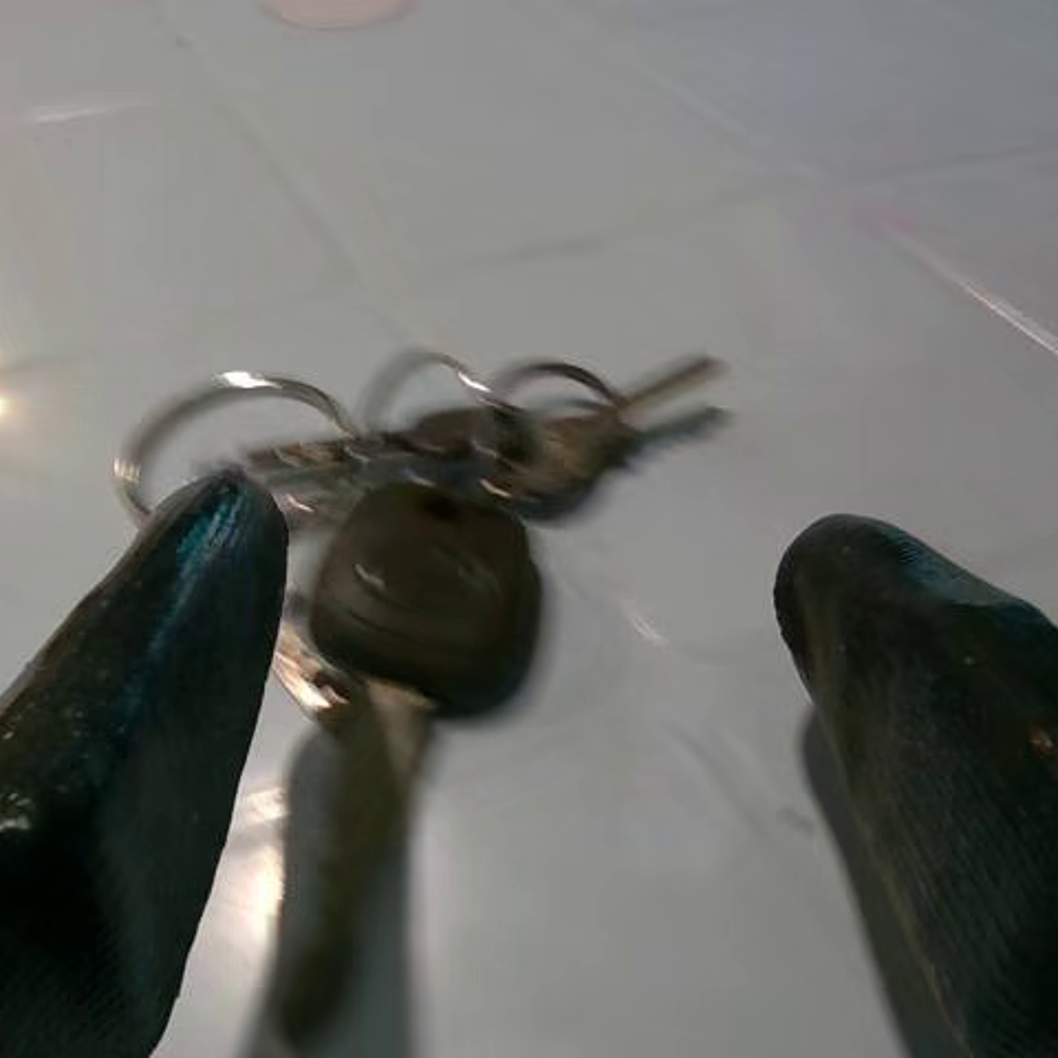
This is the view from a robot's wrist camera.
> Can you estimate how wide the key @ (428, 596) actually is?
roughly 0.035 m
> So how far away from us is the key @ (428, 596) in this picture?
roughly 0.131 m
